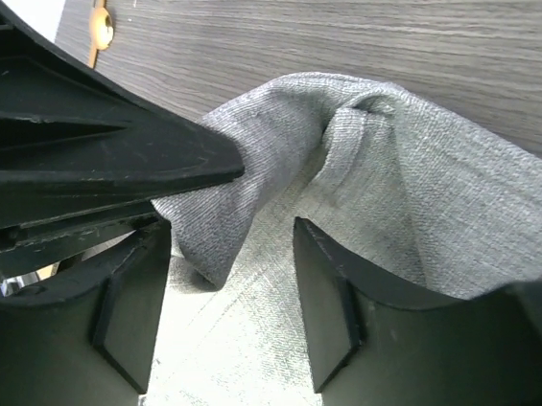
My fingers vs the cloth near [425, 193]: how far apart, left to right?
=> right: 2.8 inches
